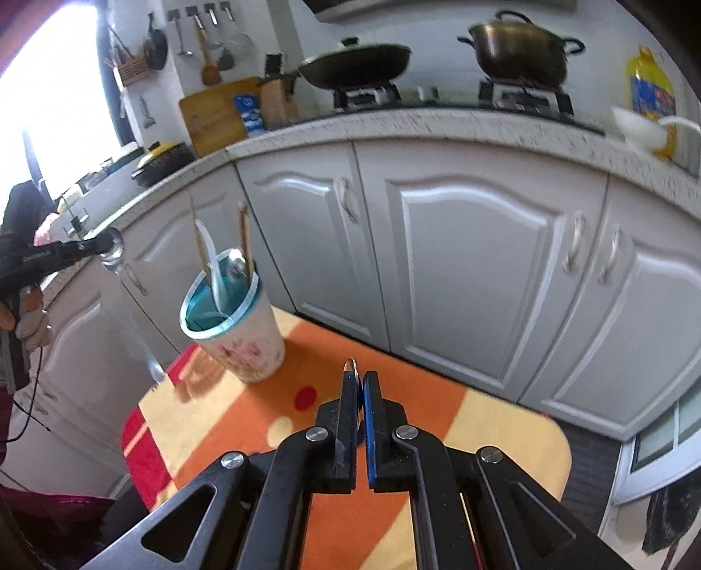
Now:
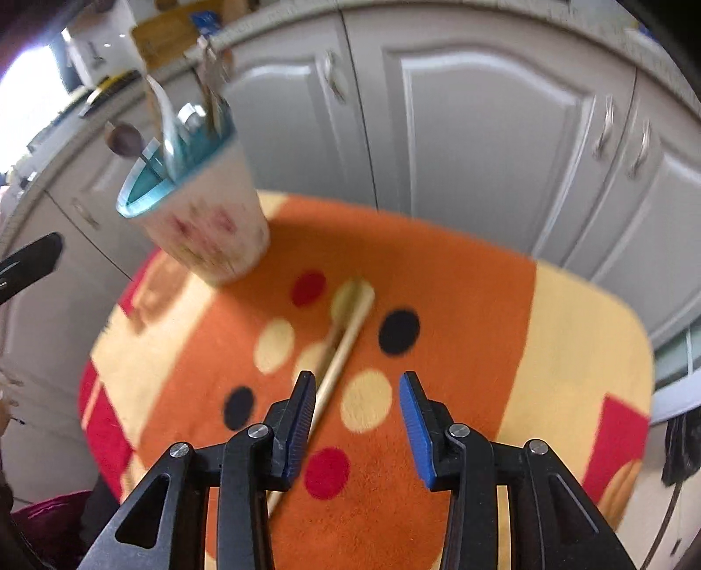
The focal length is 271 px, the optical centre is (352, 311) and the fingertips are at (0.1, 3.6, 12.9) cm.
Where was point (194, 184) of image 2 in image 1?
[235, 329]
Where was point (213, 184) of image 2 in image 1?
[248, 329]
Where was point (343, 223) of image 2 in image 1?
[335, 352]
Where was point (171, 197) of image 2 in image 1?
[221, 336]
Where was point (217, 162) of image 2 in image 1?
[251, 314]
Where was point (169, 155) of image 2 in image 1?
[215, 288]
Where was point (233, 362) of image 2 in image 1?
[252, 437]
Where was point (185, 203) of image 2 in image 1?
[229, 340]
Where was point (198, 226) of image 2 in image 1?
[237, 352]
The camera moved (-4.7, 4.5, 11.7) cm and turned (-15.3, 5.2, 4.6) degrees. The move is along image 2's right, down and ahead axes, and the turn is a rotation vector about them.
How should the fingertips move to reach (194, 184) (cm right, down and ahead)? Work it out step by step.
Same point in image 1: (235, 329)
Lens distortion: too large to triangulate
Depth by eye ≈ 14.3 cm
Right of the camera ≈ -10.6 cm
Down from the camera ≈ -8.4 cm
From the fingertips = (right, down, depth) − fingertips = (-10.6, -8.4, 14.3) − (0.1, 3.6, 12.9) = (-10.7, -12.0, 1.4) cm
Between the fingers? no
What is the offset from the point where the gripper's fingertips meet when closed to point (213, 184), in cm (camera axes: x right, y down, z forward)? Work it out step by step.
Same point in image 1: (248, 329)
Lens distortion: too large to triangulate
Depth by eye ≈ 15.6 cm
Right of the camera ≈ -9.8 cm
Down from the camera ≈ -8.9 cm
From the fingertips = (right, down, depth) − fingertips = (-9.8, -8.9, 15.6) − (0.1, 3.6, 12.9) = (-9.9, -12.5, 2.7) cm
Between the fingers? no
